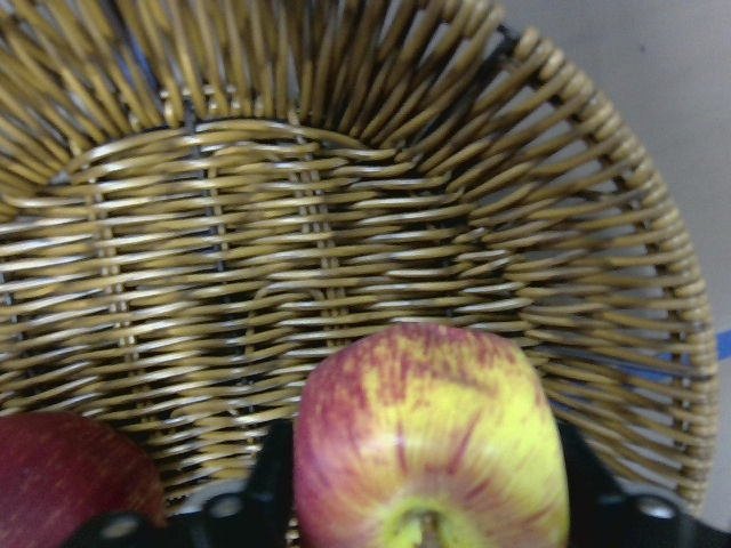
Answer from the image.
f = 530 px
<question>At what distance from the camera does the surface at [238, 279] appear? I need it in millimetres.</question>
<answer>162 mm.</answer>
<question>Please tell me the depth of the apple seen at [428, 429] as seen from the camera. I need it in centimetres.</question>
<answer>10.6 cm.</answer>
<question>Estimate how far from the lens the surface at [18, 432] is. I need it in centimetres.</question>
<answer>13.3 cm.</answer>
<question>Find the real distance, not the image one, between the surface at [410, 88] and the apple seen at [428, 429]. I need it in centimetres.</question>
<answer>8.3 cm.</answer>
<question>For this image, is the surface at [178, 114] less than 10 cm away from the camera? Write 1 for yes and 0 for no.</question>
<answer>0</answer>
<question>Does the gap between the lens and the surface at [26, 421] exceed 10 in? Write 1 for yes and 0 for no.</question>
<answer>0</answer>
